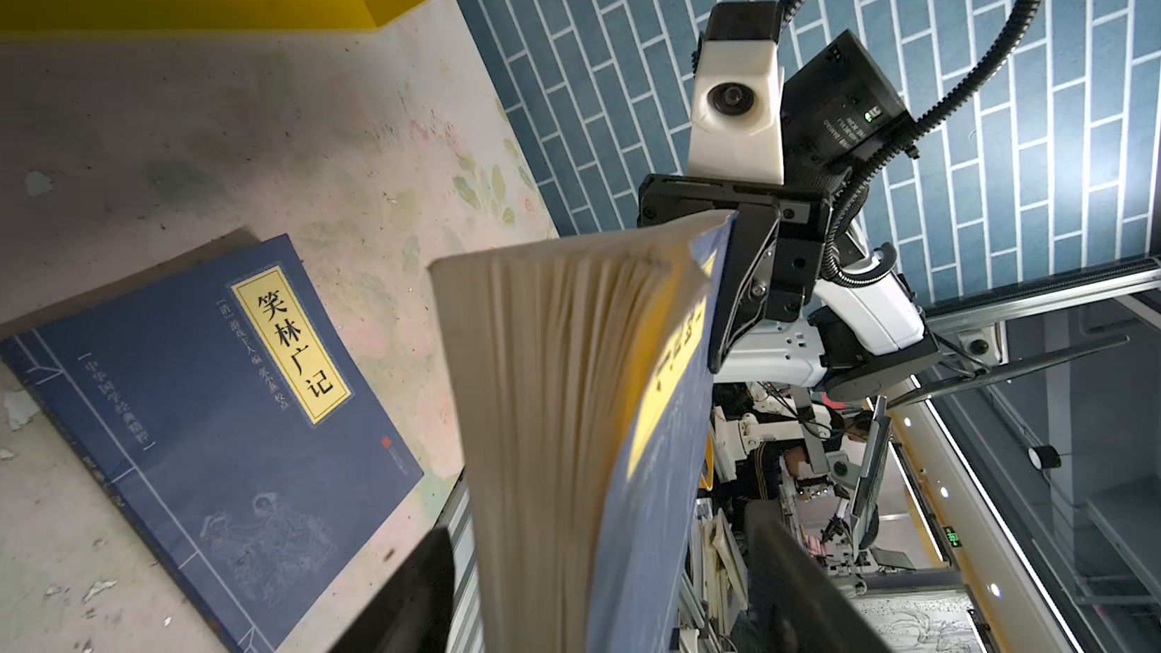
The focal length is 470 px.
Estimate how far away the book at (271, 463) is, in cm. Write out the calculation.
True size ≈ 18.4 cm
Endpoints: (138, 289), (347, 562)
Apparent size = √((347 − 138)² + (562 − 289)²) = 344 px
Distance from the camera = focal length × true size / apparent size = 470 × 18.4 / 344 = 25.1 cm
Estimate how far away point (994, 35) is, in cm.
61.5
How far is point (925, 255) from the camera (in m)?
0.763
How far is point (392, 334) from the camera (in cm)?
39.6
